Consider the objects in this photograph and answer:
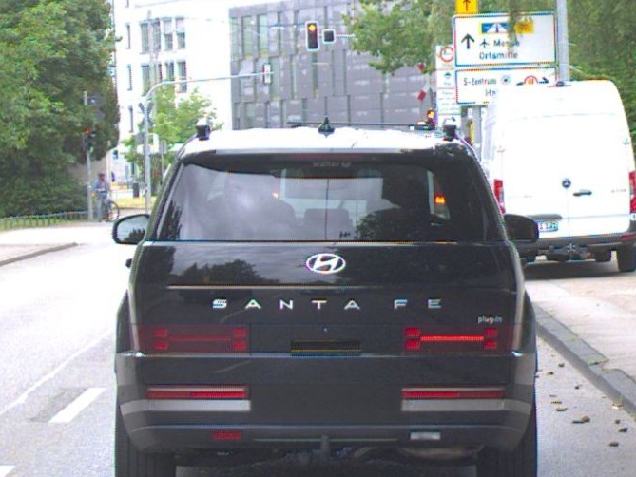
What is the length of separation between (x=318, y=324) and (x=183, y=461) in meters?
1.09

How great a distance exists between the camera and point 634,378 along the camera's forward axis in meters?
21.9

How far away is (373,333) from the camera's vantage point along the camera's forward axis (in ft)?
44.1

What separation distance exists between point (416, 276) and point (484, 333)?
37cm

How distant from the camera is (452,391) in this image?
44.2ft

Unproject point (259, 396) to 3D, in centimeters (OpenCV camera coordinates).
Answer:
(-24, 65, 1341)

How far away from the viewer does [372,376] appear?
13.4 metres

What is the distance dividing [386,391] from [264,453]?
2.72 feet

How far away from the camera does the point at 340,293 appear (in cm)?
1337

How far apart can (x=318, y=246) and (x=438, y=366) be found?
2.28 ft

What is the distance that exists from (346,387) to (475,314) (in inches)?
23.9

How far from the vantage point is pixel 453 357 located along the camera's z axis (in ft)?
43.8

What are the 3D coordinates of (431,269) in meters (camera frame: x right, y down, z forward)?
(0.46, 0.13, 13.36)

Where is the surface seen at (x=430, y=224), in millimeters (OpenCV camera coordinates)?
(466, -56, 13482)

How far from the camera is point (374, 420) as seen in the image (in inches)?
531

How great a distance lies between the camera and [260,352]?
13.5 meters

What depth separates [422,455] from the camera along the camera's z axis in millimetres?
14245
